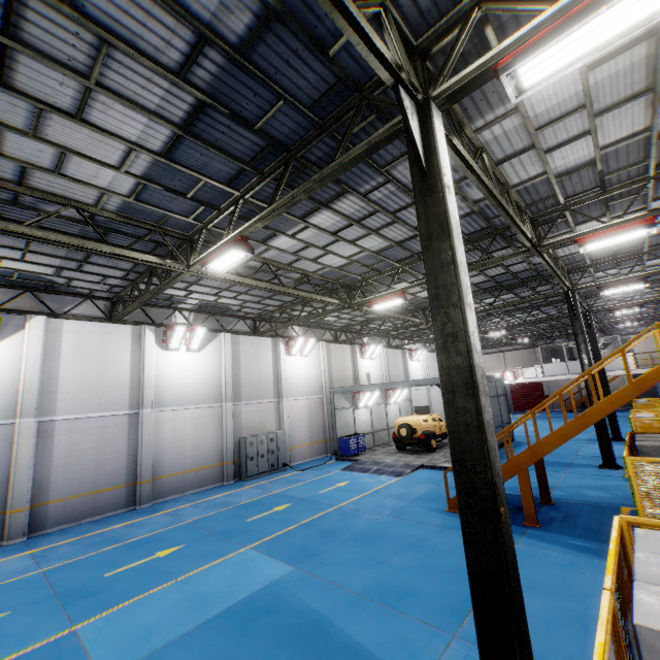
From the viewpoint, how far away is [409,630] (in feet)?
18.7

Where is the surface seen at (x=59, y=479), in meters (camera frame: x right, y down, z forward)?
(-10.25, 5.64, 12.49)

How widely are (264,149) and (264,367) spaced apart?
15137 millimetres

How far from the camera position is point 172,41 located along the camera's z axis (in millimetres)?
4707

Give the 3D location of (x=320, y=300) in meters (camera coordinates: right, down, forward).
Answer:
(-0.41, -1.24, 13.88)

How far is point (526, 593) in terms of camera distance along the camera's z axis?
6426 millimetres

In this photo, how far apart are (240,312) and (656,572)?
18.4m

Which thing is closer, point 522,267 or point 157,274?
point 157,274

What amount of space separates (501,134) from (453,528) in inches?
404

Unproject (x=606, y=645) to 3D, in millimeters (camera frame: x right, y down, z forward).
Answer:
(1916, 2180, 2283)

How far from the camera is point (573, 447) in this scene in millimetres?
19250

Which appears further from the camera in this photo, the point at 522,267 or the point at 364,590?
the point at 522,267

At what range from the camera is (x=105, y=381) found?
46.5ft

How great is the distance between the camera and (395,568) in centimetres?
770

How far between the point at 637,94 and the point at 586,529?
10213mm

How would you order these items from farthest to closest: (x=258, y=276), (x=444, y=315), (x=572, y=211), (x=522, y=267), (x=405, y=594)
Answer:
1. (x=522, y=267)
2. (x=258, y=276)
3. (x=572, y=211)
4. (x=405, y=594)
5. (x=444, y=315)

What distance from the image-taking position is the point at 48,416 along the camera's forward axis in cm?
1262

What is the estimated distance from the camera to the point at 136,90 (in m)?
5.38

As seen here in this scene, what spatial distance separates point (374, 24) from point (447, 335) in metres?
4.53

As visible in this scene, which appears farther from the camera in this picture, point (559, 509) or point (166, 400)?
point (166, 400)

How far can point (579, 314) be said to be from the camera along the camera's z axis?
51.0ft

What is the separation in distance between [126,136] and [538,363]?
48199 millimetres

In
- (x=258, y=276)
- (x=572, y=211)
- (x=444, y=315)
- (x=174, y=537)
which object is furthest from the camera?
(x=258, y=276)
